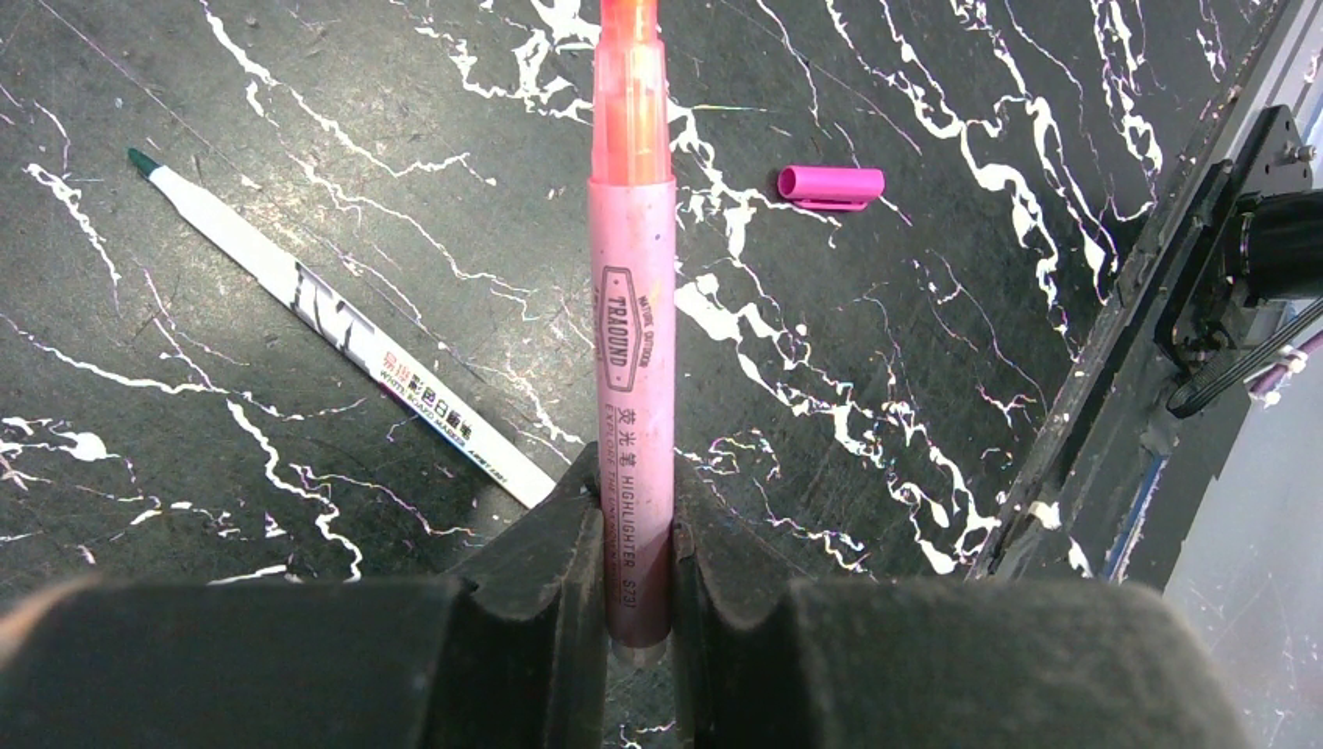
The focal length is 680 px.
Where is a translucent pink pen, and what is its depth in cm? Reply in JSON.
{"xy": [631, 186], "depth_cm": 7.9}
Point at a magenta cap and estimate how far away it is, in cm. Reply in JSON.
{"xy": [824, 188], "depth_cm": 23.5}
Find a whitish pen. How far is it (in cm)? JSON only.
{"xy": [287, 280], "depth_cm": 15.8}
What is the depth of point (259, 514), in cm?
16.3
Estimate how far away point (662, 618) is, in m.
0.109
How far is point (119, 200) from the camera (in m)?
0.147
